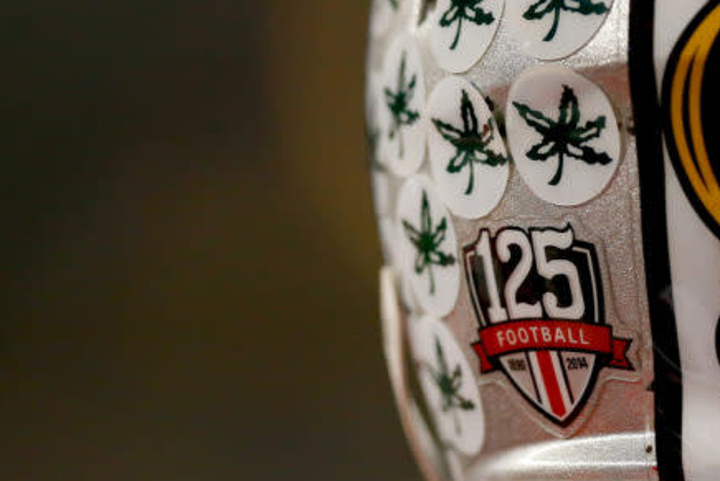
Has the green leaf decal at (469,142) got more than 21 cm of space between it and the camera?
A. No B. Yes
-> B. Yes
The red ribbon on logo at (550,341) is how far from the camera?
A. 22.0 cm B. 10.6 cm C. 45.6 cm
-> C. 45.6 cm
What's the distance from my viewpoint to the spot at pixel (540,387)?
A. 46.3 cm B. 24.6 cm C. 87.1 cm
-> A. 46.3 cm
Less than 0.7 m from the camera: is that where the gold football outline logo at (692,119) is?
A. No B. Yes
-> B. Yes
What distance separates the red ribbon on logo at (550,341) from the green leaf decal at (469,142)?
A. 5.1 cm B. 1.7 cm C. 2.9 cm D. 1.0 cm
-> A. 5.1 cm
